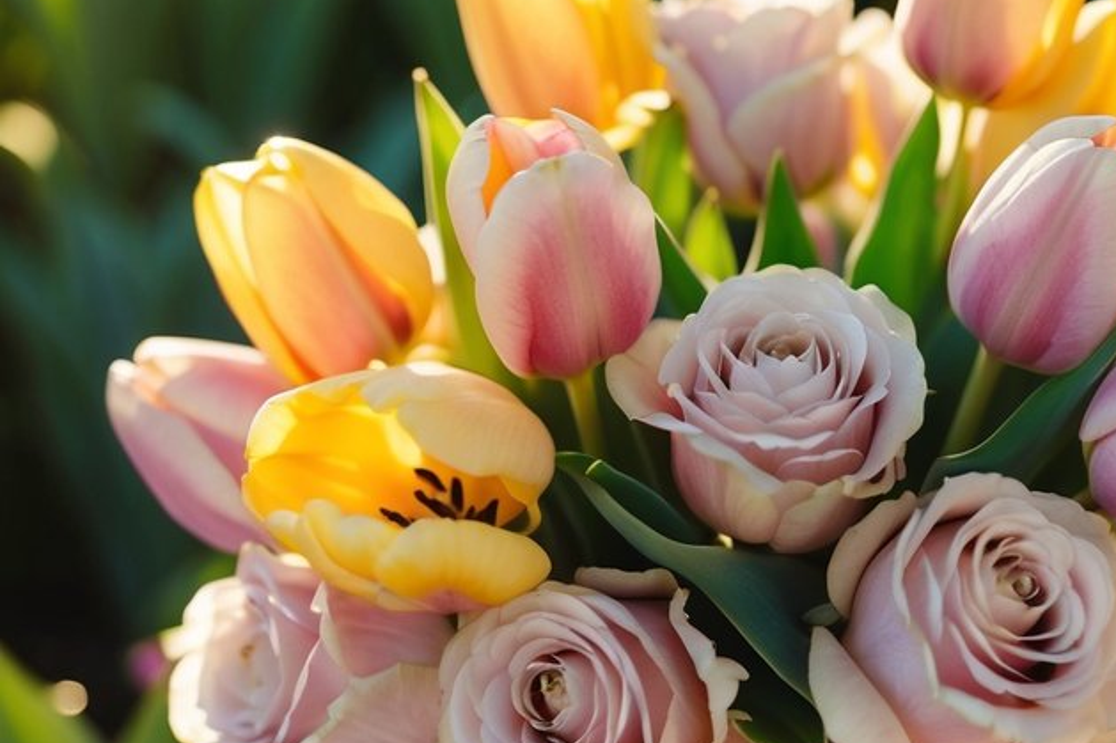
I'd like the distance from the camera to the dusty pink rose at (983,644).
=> 0.624 m
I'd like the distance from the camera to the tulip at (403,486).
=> 0.642 m
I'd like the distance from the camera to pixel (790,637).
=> 0.659 m
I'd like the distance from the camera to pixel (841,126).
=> 0.754 m
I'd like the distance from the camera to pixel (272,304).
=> 0.671 m
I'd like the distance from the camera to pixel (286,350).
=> 0.681 m
